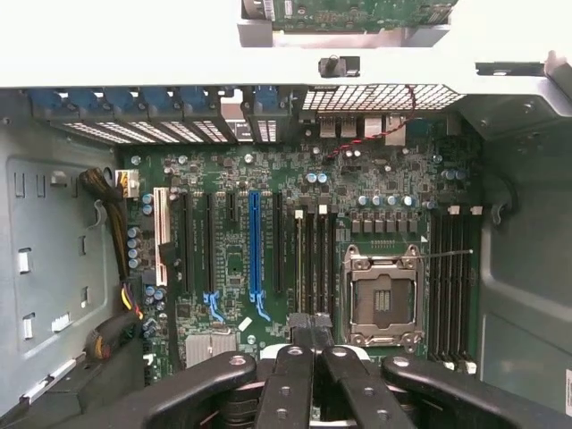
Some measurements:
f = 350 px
**Which one is farther, camera-wise: the spot at (172, 228) or the spot at (544, 322)?
1. the spot at (172, 228)
2. the spot at (544, 322)**
1.

**How far away from the viewer does the spot at (100, 69) sit?
1. 0.163m
2. 0.259m**
1.

**Where along the depth axis is the spot at (525, 392), counting from the camera?
1. 0.273m
2. 0.599m**
1.

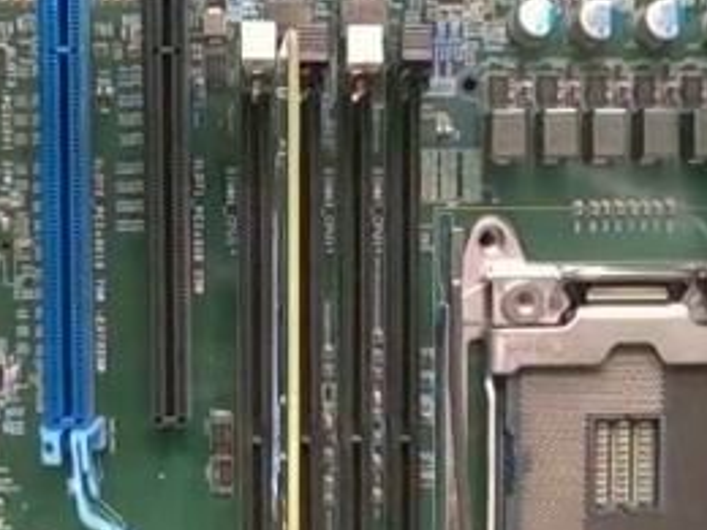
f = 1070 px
**How far away from the viewer does the spot at (518, 207) sit?
1. 0.137m
2. 0.081m
3. 0.232m
4. 0.392m**
3.

**Where along the depth axis is the spot at (311, 294), counting from the camera?
1. 0.115m
2. 0.059m
3. 0.225m**
3.

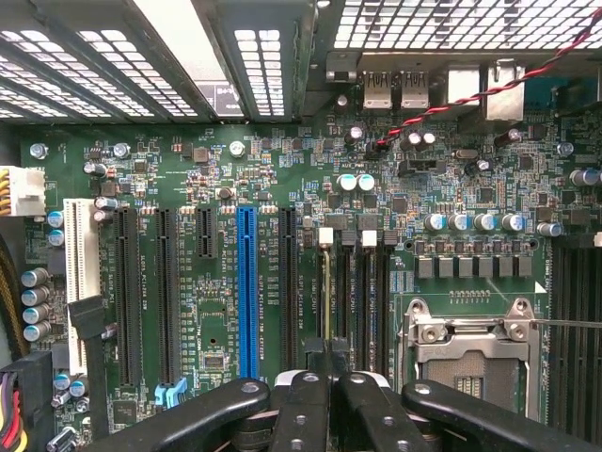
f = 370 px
**How far away from the viewer does the spot at (526, 281) sit?
1. 0.128m
2. 0.197m**
2.

**Where along the depth axis is the spot at (114, 404), counting from the camera?
1. 0.337m
2. 0.195m**
2.

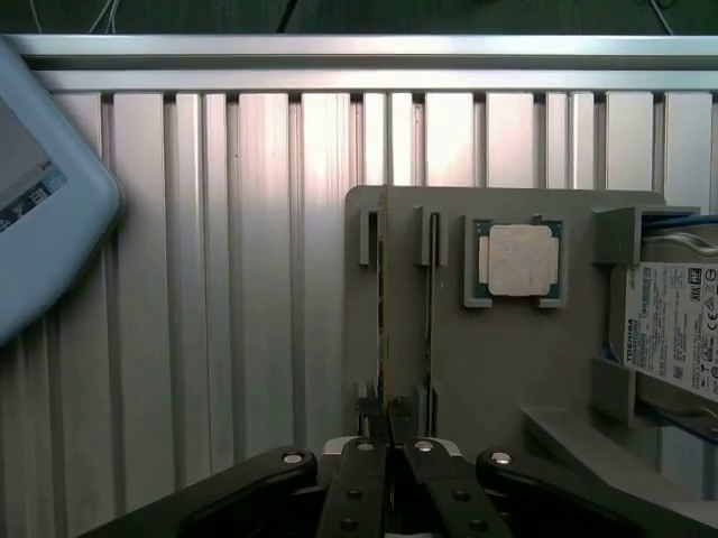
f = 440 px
**How far away from the viewer does the spot at (689, 168) sit?
1. 0.700m
2. 0.289m
3. 0.450m**
2.

**Where along the depth axis is the spot at (80, 215), counting from the camera?
1. 0.438m
2. 0.249m
3. 0.772m**
2.

